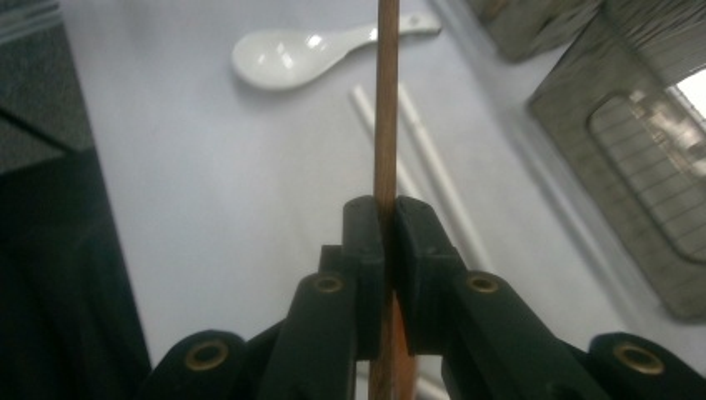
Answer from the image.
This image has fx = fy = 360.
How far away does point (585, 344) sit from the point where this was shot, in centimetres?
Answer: Around 18.6 cm
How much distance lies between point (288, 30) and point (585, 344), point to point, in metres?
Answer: Around 0.254 m
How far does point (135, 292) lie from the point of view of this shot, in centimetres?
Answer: Around 19.3 cm
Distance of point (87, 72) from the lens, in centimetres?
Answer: Around 23.2 cm
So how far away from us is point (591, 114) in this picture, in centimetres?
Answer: Around 17.9 cm
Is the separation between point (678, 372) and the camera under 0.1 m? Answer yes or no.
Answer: Yes
